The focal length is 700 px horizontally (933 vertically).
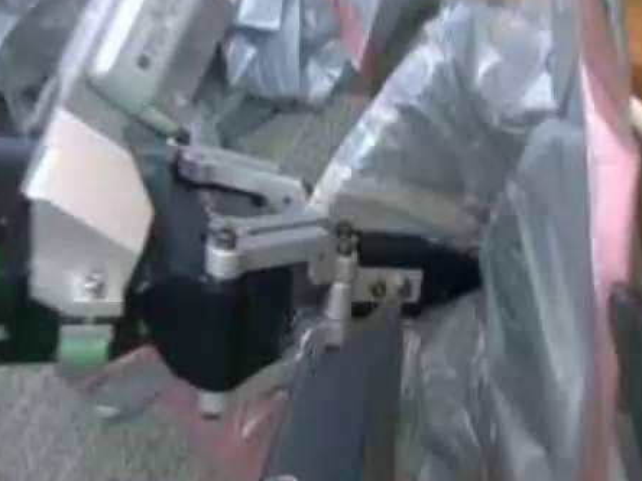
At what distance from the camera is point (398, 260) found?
261 millimetres

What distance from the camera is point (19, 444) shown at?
0.763 meters

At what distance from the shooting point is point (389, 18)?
28.78 inches

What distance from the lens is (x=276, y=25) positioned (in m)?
0.774

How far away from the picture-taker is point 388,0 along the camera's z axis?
28.50 inches

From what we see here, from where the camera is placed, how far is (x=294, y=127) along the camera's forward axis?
31.21 inches

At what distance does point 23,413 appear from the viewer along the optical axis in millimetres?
779

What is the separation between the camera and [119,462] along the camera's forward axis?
685mm
